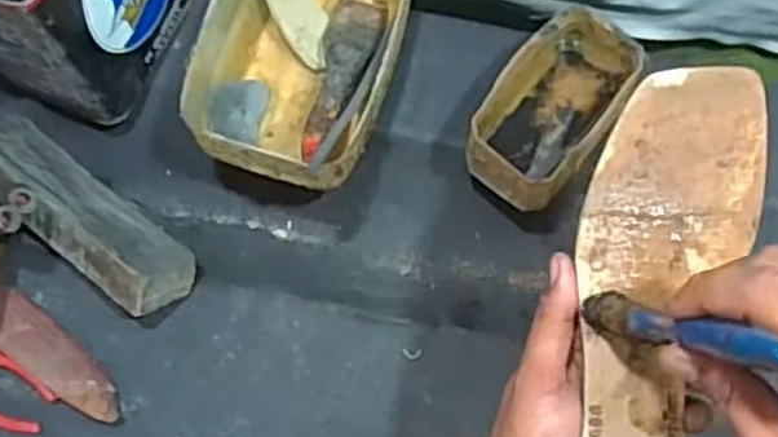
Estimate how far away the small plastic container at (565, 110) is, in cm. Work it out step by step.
Edges: (610, 23), (495, 197)
True size ~ 14.7 cm
Size in pixels = sqrt((610 - 495)**2 + (197 - 23)**2) = 209 px
Focal length ~ 860 px
Depth = focal length * true size / size in pixels = 860 * 14.7 / 209 = 60.5 cm
